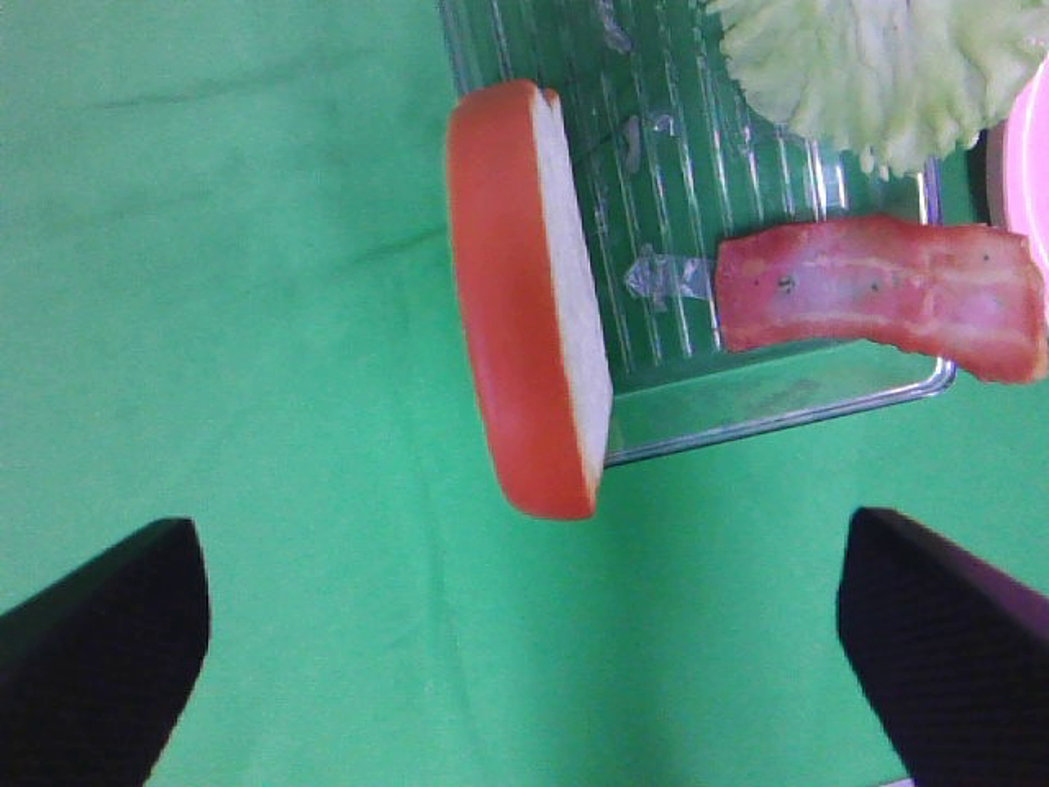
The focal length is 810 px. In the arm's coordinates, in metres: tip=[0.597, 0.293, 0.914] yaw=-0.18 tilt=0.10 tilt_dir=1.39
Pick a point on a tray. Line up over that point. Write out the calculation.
Tray: at (679, 168)
Going straight down, the gripper lands at: (517, 459)
Offset right in the picture ≈ 0.058 m
Offset up in the picture ≈ 0.054 m
Picture right, in the arm's axes = (cos(yaw), sin(yaw)) = (cos(-0.18), sin(-0.18)) = (0.984, -0.179)
Picture up, in the arm's axes = (-sin(yaw), cos(yaw)) = (0.179, 0.984)
Move = offset right × picture right + offset up × picture up = 0.058 × (0.984, -0.179) + 0.054 × (0.179, 0.984) = (0.067, 0.043) m
Target = tip + move = (0.597, 0.293) + (0.067, 0.043) = (0.664, 0.336) m
Distance to move = √(0.067² + 0.043²) = 0.080 m
Lined up before the move (within 0.02 m)? 0.080 ≥ 0.02, so no
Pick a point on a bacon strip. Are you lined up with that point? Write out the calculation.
Bacon strip: at (953, 294)
Going straight down, the gripper lands at: (517, 459)
Offset right in the picture ≈ 0.128 m
Offset up in the picture ≈ 0.021 m
Picture right, in the arm's axes = (cos(yaw), sin(yaw)) = (cos(-0.18), sin(-0.18)) = (0.984, -0.179)
Picture up, in the arm's axes = (-sin(yaw), cos(yaw)) = (0.179, 0.984)
Move = offset right × picture right + offset up × picture up = 0.128 × (0.984, -0.179) + 0.021 × (0.179, 0.984) = (0.130, -0.002) m
Target = tip + move = (0.597, 0.293) + (0.130, -0.002) = (0.727, 0.291) m
Distance to move = √(0.130² + (-0.002)²) = 0.130 m
Lined up (within 0.02 m)? 0.130 ≥ 0.02, so no
